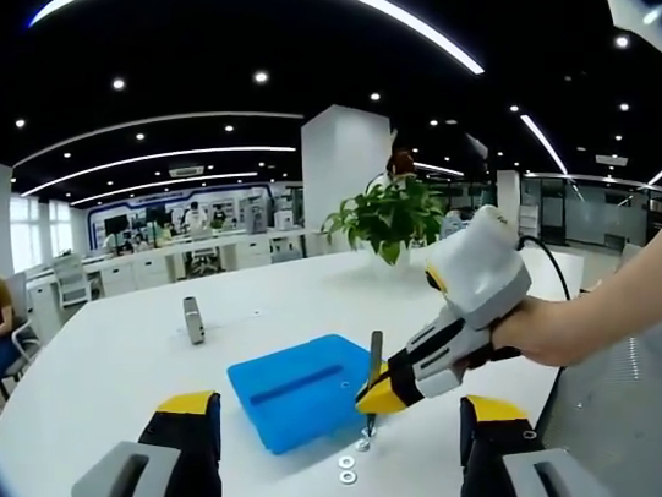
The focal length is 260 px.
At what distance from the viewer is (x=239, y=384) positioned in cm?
26.5

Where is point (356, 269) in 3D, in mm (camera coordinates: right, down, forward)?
(99, 82, 984)

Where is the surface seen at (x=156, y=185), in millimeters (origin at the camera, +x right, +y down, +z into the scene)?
(-3770, -1443, 4531)

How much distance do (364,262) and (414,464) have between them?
95.9cm

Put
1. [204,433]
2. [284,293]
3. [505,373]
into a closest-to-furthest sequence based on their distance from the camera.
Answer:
1. [204,433]
2. [505,373]
3. [284,293]

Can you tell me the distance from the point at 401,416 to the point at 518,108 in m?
4.02

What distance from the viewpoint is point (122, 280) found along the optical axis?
6.323 ft

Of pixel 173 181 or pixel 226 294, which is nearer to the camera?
pixel 226 294

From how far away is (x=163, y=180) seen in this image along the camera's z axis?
15.008 feet

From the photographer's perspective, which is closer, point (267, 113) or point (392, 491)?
point (392, 491)

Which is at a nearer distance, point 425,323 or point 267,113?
point 425,323

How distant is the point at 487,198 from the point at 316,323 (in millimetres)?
1880

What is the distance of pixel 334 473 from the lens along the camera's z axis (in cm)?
17.1

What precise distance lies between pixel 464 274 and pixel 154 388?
1.420 ft

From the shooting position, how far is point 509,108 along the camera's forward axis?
8.631 feet

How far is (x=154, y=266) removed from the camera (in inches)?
83.42

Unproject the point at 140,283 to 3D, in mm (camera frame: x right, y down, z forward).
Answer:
(-1893, 289, 2026)

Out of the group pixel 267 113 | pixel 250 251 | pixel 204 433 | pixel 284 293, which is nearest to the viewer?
pixel 204 433

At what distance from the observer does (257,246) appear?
2.73 meters

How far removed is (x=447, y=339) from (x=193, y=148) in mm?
4937

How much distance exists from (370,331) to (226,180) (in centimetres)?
544.0

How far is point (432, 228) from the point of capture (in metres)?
0.76

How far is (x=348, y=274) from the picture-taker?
92.5cm
